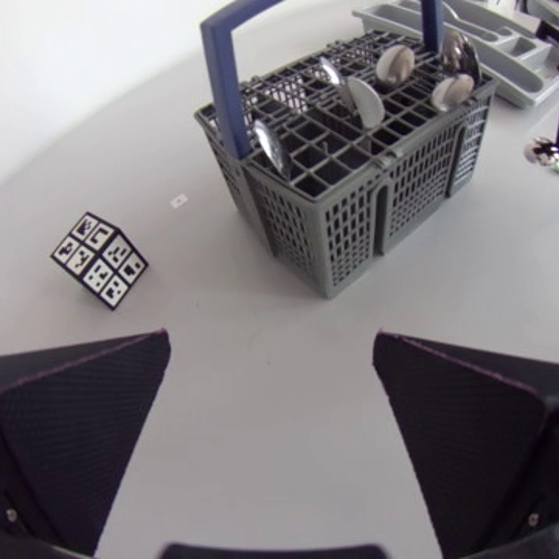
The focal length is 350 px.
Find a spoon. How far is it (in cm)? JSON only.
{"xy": [272, 146], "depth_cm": 18.0}
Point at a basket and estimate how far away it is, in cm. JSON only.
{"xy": [374, 177], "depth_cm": 20.2}
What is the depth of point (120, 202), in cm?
40.4
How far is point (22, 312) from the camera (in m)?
0.34
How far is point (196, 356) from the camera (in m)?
0.27
